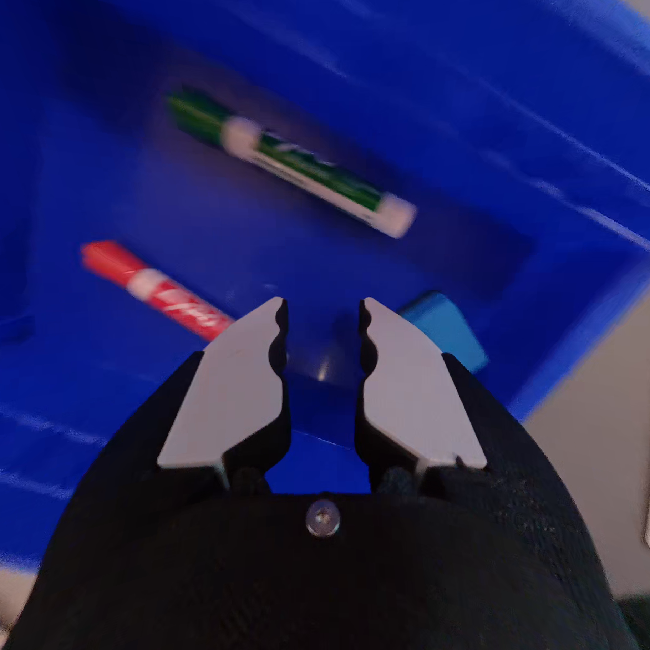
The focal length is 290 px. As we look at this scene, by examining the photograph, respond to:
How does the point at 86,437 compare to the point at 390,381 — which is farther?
the point at 86,437

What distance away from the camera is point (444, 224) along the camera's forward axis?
0.516 ft

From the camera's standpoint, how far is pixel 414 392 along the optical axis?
8.0cm

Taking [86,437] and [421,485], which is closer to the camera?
[421,485]

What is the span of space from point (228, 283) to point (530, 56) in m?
0.154

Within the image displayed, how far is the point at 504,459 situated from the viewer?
64mm

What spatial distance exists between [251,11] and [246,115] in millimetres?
57

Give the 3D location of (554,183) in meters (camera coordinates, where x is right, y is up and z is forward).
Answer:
(0.081, 0.049, 0.100)

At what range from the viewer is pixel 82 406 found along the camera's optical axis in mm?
162

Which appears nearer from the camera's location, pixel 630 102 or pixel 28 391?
pixel 630 102

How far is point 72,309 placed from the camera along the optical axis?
6.99 inches

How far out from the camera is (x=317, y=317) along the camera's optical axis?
18.0 centimetres

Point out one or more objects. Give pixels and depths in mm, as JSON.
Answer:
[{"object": "green marker", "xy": [297, 164], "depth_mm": 130}, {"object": "light blue block", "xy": [445, 331], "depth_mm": 159}, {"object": "red marker", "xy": [156, 286], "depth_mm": 155}]

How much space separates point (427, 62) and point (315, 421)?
0.197 meters

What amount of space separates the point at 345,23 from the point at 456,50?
0.098 feet

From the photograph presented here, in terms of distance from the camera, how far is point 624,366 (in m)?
0.194

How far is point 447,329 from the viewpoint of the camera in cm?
15.8

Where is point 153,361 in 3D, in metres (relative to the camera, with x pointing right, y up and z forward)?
(-0.113, -0.024, 0.191)
